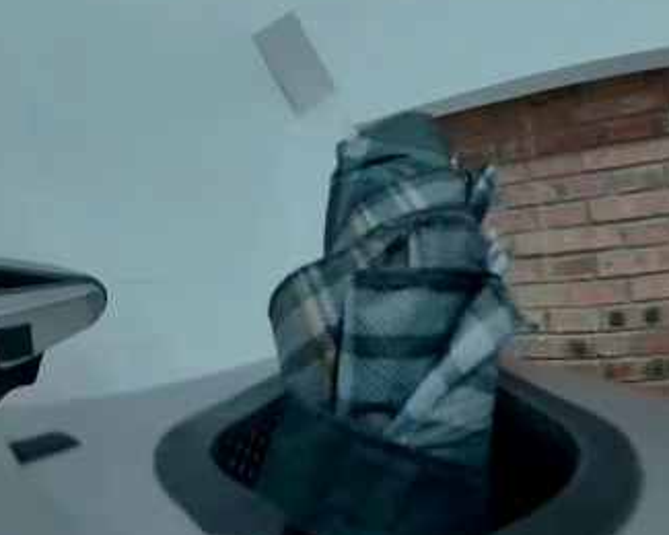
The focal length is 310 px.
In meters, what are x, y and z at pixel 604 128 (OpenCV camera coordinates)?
(0.595, -0.285, 0.484)

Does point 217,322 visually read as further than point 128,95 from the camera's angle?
Yes

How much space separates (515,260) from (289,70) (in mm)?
729

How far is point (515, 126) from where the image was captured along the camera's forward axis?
61.1cm

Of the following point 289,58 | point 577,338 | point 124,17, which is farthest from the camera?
point 289,58

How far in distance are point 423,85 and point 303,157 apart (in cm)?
35.0

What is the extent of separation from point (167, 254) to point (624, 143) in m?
0.97

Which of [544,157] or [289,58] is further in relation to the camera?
[289,58]

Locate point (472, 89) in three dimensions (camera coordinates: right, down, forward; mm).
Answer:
(283, -366, 532)

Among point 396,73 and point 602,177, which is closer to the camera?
point 602,177

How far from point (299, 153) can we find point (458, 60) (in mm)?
455

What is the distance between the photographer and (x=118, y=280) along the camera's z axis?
1.619ft

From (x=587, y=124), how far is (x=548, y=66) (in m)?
0.19

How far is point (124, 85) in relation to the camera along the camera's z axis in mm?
463

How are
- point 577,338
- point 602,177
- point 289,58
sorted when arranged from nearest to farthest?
point 602,177
point 577,338
point 289,58

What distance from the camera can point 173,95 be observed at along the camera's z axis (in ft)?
1.77

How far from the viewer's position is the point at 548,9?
397 millimetres

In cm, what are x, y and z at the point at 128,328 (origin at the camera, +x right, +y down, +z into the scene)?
(-34.9, 11.3, 50.5)

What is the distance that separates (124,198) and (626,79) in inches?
41.86

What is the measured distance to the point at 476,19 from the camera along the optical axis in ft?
1.62

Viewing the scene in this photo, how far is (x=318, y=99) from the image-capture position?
72.2 centimetres

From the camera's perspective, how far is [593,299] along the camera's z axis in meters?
0.55

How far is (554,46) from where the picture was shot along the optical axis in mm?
410
